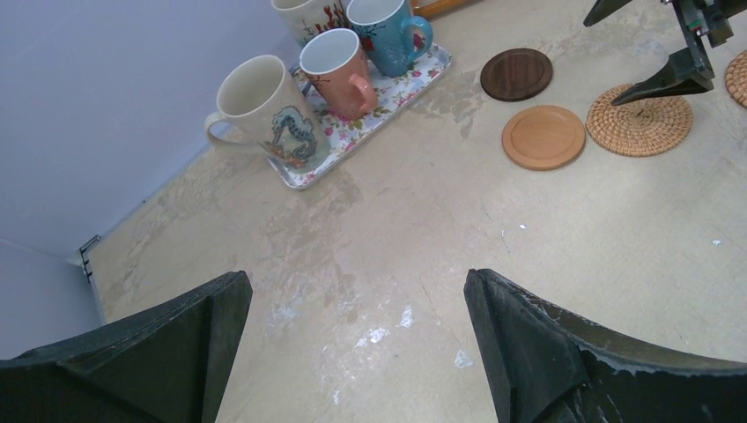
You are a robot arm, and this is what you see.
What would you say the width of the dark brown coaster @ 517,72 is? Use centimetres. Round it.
about 9 cm

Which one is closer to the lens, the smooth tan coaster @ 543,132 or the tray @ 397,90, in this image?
the smooth tan coaster

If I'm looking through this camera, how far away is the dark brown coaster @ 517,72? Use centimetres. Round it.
about 49 cm

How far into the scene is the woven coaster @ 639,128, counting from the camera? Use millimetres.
about 405 mm

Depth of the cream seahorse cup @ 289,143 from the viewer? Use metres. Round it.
about 0.47 m

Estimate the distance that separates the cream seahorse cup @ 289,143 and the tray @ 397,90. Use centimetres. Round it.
about 18 cm

